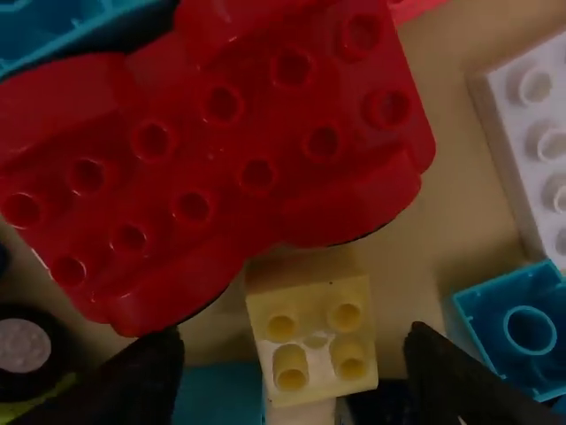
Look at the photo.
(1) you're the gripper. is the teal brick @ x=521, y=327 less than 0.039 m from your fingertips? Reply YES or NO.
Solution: NO
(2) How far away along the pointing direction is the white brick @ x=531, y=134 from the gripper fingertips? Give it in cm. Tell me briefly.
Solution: Along the tool axis, the white brick @ x=531, y=134 sits beyond the tool tip by 2.5 cm.
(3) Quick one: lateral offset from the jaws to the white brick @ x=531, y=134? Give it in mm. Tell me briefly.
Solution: Taken left-right from the claw, the white brick @ x=531, y=134 is located 66 mm to the right.
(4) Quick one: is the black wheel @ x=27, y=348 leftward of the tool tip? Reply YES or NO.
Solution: YES
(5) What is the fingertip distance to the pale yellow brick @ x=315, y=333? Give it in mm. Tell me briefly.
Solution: The pale yellow brick @ x=315, y=333 sits 7 mm from the gripper's fingertips.
